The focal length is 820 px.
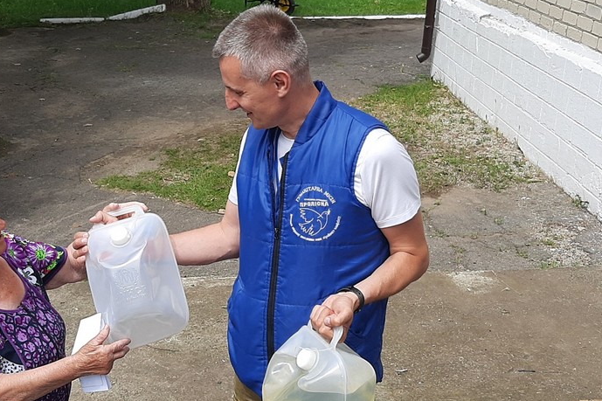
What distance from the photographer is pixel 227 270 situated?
558cm

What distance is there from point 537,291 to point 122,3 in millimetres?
14013

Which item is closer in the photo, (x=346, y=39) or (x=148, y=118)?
(x=148, y=118)

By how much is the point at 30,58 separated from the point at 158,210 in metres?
6.94

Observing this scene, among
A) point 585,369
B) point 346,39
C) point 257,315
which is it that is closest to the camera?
point 257,315

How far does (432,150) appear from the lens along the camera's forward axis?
7.82m

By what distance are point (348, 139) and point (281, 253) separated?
0.39 metres

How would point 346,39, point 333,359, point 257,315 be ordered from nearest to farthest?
point 333,359
point 257,315
point 346,39

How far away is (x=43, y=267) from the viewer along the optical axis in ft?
8.72

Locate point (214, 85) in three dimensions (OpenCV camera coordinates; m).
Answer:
(-1.13, -1.50, 10.72)

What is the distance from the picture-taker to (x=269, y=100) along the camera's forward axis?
7.73 ft

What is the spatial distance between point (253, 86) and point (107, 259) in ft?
2.19

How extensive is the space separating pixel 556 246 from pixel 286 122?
386 centimetres

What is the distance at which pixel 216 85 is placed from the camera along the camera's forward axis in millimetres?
10700

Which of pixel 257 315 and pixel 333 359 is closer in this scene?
pixel 333 359

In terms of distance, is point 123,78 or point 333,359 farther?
point 123,78

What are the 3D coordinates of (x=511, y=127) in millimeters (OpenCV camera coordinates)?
(1996, -688, 7964)

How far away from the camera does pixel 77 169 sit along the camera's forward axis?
7.58 meters

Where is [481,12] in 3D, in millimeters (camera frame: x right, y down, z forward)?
(1899, -1977, 8827)

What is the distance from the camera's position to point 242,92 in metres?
2.35

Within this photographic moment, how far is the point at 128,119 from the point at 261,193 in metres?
7.12

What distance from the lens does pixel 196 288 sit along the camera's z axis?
5242 mm

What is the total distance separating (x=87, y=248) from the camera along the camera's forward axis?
2.56 m
